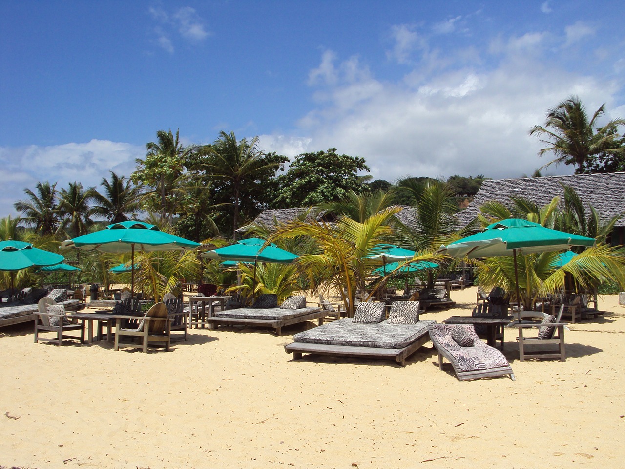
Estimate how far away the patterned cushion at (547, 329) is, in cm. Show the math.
Opposite edges: (551, 315), (543, 339)
True span ≈ 40.3 cm
Span in the image = √((551 - 543)² + (339 - 315)²) = 25 px
Focal length ≈ 500 px
Depth = focal length · true span / span in the image = 500 · 40.3 / 25 = 806.0 cm
